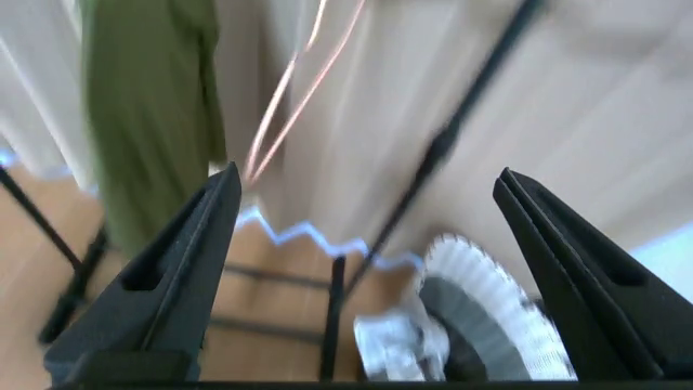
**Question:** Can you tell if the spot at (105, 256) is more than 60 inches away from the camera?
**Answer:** nope

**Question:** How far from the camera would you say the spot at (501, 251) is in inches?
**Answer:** 32.9 inches

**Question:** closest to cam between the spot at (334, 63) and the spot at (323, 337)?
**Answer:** the spot at (334, 63)

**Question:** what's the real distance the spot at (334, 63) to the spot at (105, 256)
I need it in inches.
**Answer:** 33.1 inches

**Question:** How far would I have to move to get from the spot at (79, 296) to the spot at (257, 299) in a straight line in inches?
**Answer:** 18.3 inches

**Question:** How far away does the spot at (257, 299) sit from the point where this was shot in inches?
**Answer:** 40.4 inches

